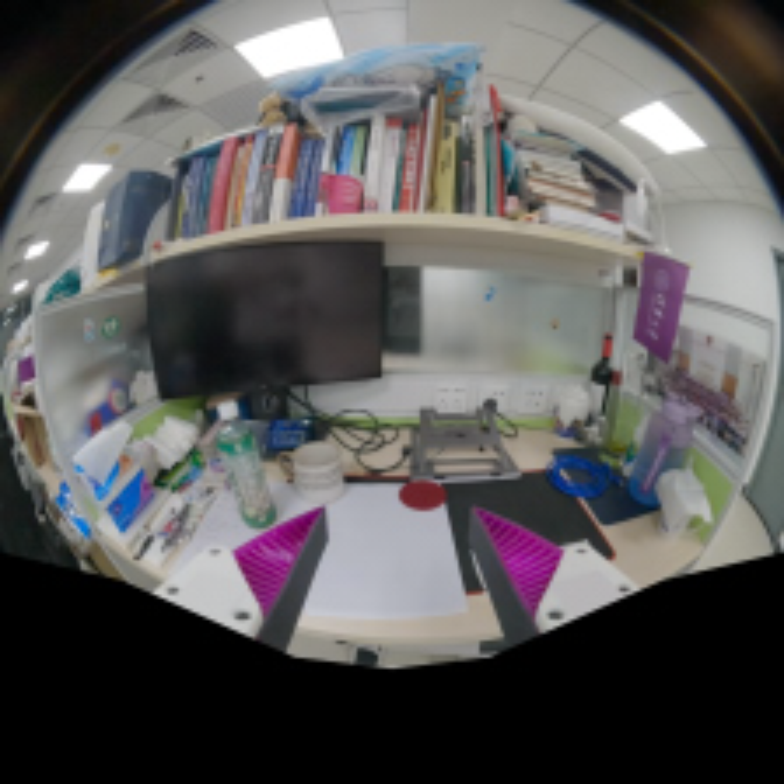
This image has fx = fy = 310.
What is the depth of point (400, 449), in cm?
71.2
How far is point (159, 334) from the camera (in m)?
0.530
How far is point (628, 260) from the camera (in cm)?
44.1
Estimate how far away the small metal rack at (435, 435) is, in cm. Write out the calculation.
Actual size ~ 18.9 cm
Edge pixels: (414, 442), (498, 442)
Size in the image = 498 - 414 = 84 px
Depth = focal length * actual size / size in the image = 310 * 18.9 / 84 = 69.8 cm
